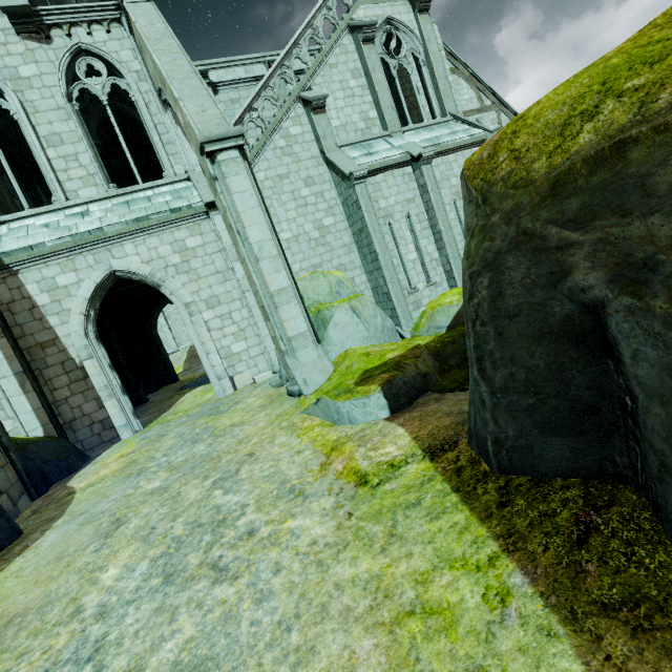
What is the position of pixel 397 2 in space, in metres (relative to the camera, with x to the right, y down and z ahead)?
(2.62, -14.22, 14.34)

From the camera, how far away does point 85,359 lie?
9.76 metres

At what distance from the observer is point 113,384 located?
33.2 ft

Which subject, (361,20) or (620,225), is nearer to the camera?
(620,225)

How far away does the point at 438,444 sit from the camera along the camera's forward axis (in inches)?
149

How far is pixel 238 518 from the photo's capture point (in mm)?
3840

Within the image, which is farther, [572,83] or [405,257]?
[405,257]

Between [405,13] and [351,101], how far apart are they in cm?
484

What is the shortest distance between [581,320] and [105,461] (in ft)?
33.4

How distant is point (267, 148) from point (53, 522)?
41.7 feet

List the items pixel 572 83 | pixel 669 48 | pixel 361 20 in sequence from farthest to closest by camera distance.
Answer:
pixel 361 20 → pixel 572 83 → pixel 669 48

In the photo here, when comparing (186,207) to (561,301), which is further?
(186,207)

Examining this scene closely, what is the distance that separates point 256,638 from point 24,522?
686cm

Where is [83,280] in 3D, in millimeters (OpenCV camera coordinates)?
(-7345, -1603, 9773)

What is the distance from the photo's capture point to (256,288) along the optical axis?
820 cm

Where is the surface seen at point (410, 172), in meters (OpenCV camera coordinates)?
(3.04, -6.70, 13.78)

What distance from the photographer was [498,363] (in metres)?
2.85

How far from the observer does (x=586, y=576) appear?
1.95 m

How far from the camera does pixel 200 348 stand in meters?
10.9

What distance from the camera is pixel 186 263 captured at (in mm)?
10672

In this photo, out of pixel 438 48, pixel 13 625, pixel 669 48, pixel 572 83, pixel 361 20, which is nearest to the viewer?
pixel 669 48

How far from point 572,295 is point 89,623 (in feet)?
16.3

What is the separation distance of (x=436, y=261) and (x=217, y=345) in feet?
30.9
